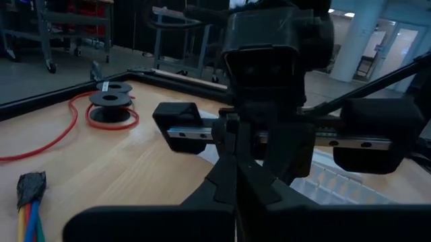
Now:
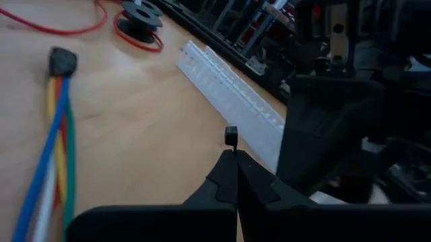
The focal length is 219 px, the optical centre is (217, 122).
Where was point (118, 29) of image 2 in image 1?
[92, 121]
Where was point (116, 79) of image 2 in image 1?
[93, 175]
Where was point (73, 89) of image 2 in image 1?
[45, 206]
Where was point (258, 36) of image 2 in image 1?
hidden
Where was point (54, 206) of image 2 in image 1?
out of view
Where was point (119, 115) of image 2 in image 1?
hidden
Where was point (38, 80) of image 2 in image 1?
[11, 214]
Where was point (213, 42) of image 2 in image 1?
[190, 88]
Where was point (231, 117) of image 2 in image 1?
hidden
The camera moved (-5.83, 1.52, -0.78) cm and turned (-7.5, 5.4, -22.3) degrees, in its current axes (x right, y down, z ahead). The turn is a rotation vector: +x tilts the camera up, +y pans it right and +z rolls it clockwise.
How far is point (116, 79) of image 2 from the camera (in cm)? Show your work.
Same point in image 1: (93, 175)
Lens distortion: small
With the camera's turn undone = (93, 175) rotated by (7.5, -5.4, 22.3) degrees = (60, 91)
Shift in x = 60 - 116 = -56 px
Pixels from centre = 60 - 217 = -157 px
Depth = (focal length * move right - pixels from centre * move ahead) / shift = (219 * (-5.83) - (-157) * (-0.78)) / (-56) = (-1276.77 - 122.46) / (-56) = -1399.23 / (-56) = 25.0 cm
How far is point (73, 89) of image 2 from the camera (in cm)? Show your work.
Same point in image 1: (45, 206)
Lens distortion: small
With the camera's turn undone = (45, 206) rotated by (7.5, -5.4, 22.3) degrees = (-2, 102)
Shift in x = -2 - 73 = -75 px
Pixels from centre = -2 - 217 = -219 px
Depth = (focal length * move right - pixels from centre * move ahead) / shift = (219 * (-5.83) - (-219) * (-0.78)) / (-75) = (-1276.77 - 170.82) / (-75) = -1447.59 / (-75) = 19.3 cm
